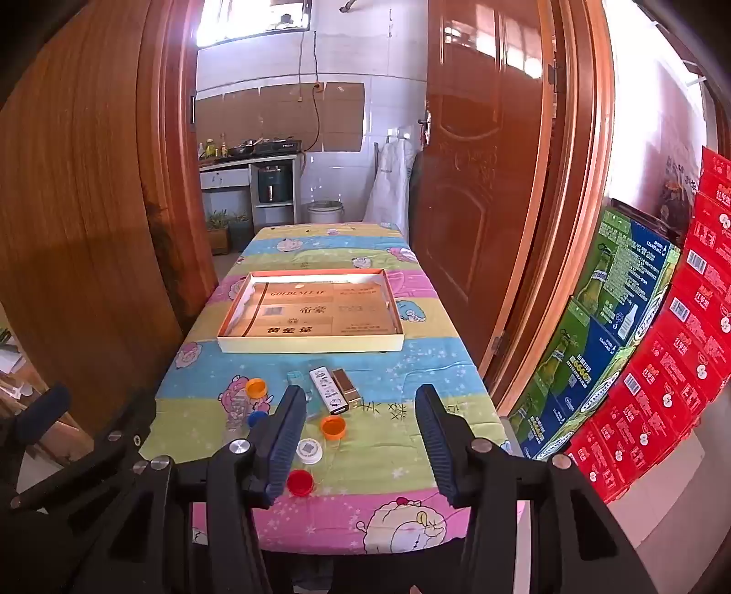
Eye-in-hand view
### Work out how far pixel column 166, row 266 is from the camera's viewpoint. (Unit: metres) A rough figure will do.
0.42m

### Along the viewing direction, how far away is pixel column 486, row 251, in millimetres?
852mm

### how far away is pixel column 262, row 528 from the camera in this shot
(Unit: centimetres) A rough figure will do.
22cm

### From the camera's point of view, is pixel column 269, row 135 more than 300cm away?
nope

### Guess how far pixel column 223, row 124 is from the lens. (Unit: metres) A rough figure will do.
1.78m

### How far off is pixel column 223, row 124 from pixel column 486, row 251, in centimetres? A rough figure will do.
239cm

